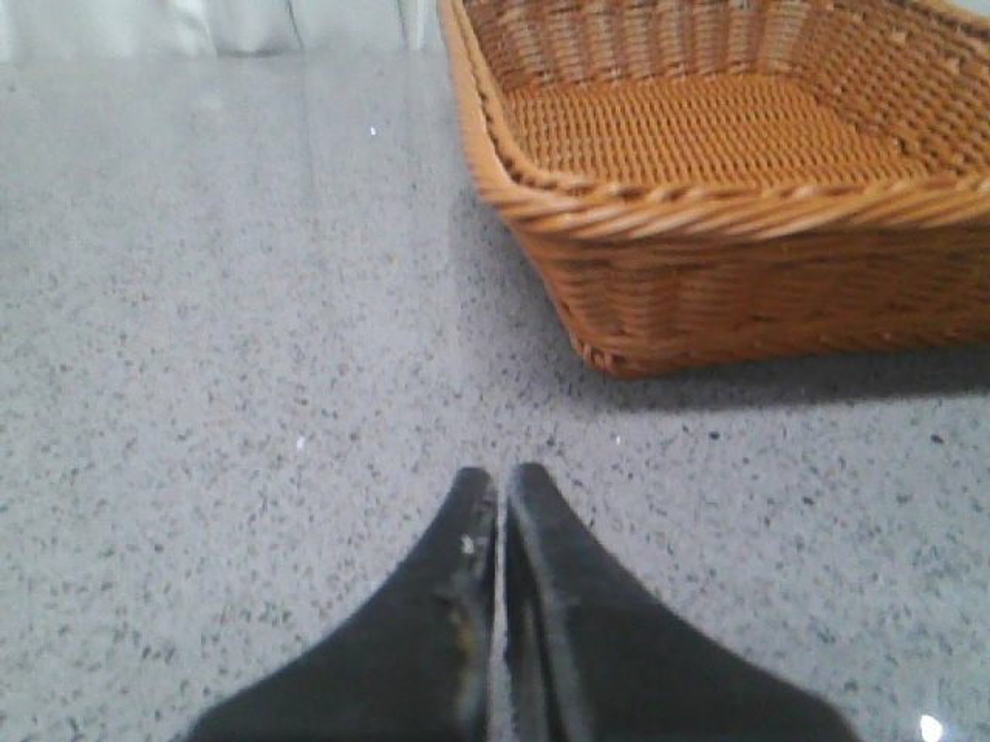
Does the end effector need a leftward or rightward shift to align with the brown wicker basket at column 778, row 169? Reply in plain English.
Pretty sure it's right.
Where is the brown wicker basket vertically relative to where my hand is pointing, in the wrist camera image? Reply in plain English.
2.4 cm up in the wrist view.
Robot self-check: advance 50 cm in gripper direction; still short of the brown wicker basket?
no
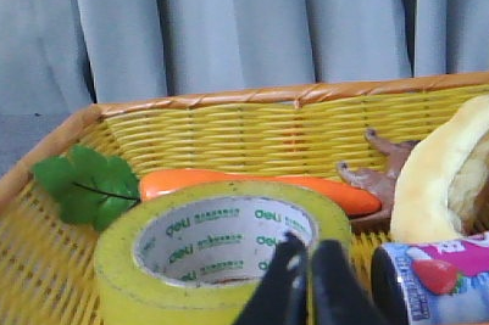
Does the end effector need a leftward or rightward shift to align with the yellow tape roll? Reply in plain English.
Pretty sure it's left.
Where is the yellow basket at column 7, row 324 vertically relative to where my hand is pointing, in the wrist camera image? Reply in plain English.
9.8 cm down in the wrist view.
Robot self-check: advance 6.5 cm in gripper direction; still short of the yellow basket?
yes
